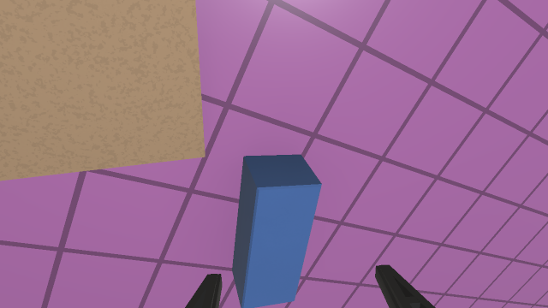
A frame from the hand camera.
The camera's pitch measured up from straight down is 34°.
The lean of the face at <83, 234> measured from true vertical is 90°.
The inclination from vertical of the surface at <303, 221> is 90°.
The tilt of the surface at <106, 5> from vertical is 80°.
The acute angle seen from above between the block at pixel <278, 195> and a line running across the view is 82°.
